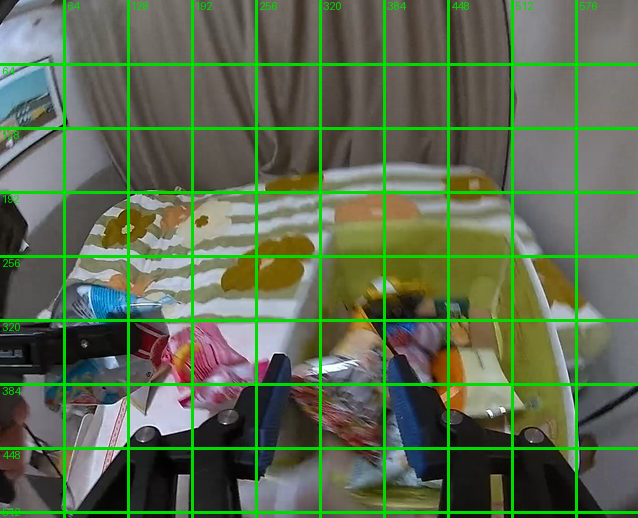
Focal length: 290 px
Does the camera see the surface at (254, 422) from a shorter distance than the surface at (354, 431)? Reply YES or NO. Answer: YES
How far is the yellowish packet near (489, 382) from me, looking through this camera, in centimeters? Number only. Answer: 21.8
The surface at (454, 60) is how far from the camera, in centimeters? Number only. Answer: 94.8
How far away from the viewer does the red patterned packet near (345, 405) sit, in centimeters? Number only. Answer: 19.6
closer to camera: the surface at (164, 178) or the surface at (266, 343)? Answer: surface at (266, 343)
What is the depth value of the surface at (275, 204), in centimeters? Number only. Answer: 114.3
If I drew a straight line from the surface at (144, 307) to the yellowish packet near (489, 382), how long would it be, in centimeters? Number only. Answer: 28.6
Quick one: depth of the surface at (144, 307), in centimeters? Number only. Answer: 13.6
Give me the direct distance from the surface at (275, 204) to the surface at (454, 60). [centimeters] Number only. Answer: 104.2
